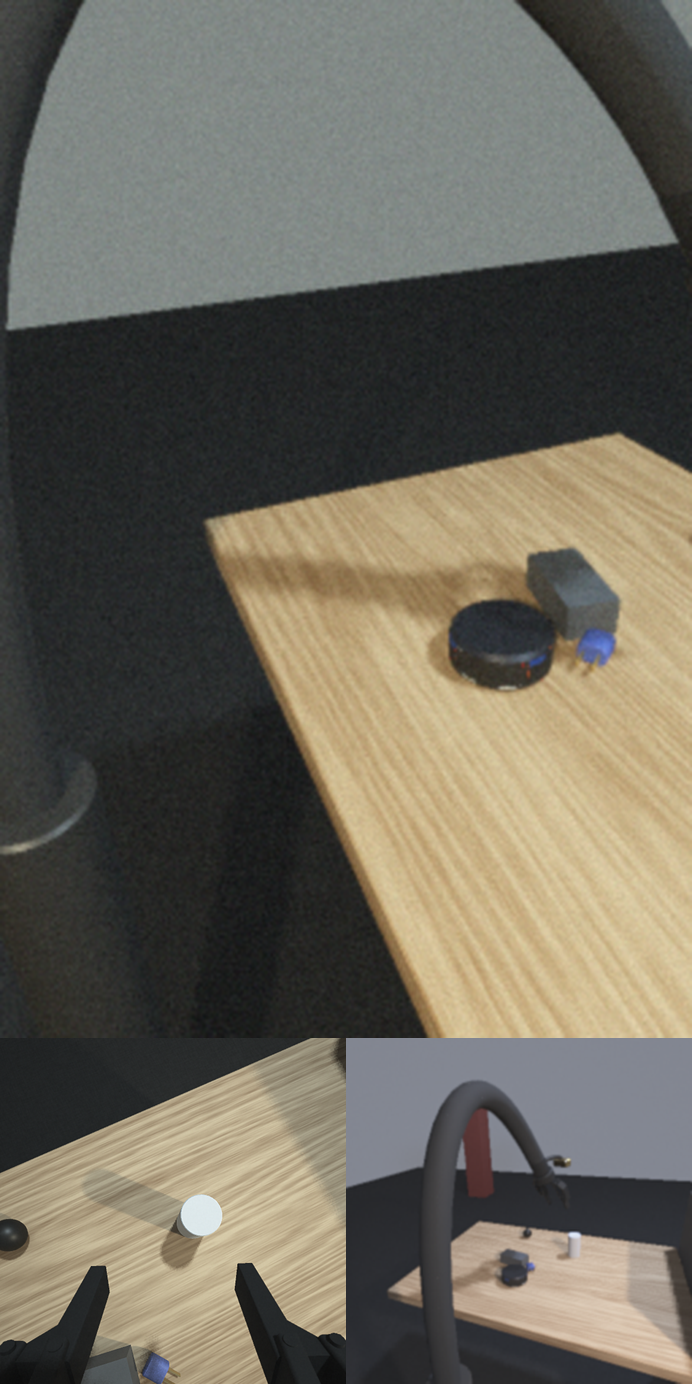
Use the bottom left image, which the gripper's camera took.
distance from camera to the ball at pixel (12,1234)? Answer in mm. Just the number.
285
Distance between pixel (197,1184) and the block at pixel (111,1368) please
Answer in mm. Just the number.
242
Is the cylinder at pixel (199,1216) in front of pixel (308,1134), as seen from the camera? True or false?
true
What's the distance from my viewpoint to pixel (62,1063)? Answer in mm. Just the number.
1145
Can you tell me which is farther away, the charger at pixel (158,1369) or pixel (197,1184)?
pixel (197,1184)
